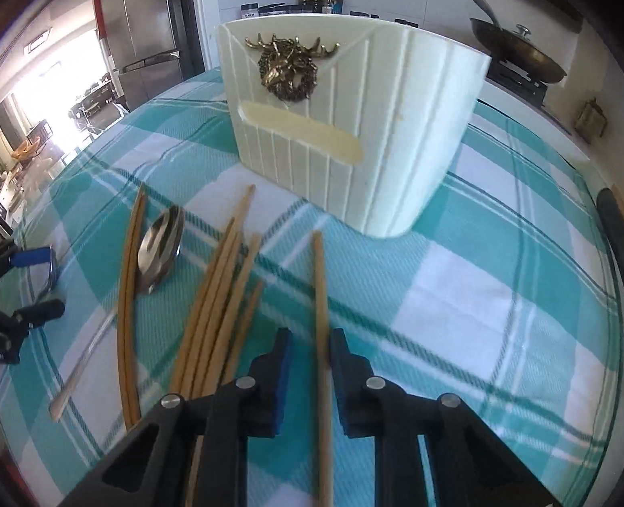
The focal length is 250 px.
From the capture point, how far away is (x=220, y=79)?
1.191 feet

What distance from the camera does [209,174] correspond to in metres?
0.194

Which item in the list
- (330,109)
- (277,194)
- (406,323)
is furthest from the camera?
(277,194)

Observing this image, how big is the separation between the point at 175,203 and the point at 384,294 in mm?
171

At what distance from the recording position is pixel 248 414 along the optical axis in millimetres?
63

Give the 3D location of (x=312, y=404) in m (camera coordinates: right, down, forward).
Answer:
(0.001, 0.074, 0.105)

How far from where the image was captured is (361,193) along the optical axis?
13.2cm

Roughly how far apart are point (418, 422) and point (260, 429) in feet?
0.166

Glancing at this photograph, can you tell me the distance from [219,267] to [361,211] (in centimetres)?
9.0

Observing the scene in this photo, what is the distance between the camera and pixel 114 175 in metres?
0.209

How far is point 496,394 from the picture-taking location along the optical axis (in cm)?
9.9

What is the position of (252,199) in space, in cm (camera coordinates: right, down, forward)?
(-4.4, -4.0, 17.5)

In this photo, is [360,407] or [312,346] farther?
[312,346]

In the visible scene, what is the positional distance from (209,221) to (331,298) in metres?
0.102

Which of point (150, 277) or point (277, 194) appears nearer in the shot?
point (150, 277)

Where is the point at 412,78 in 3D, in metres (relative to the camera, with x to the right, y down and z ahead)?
(0.037, -0.066, 0.069)

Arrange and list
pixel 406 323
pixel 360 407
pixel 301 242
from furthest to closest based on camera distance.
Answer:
pixel 301 242 > pixel 406 323 > pixel 360 407

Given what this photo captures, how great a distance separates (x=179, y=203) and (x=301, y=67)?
0.141m

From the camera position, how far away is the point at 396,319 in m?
0.129

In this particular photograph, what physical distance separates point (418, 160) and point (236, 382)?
119mm

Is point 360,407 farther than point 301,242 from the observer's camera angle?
No

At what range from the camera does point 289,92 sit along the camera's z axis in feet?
0.351

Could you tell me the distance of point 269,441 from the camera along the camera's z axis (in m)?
0.094
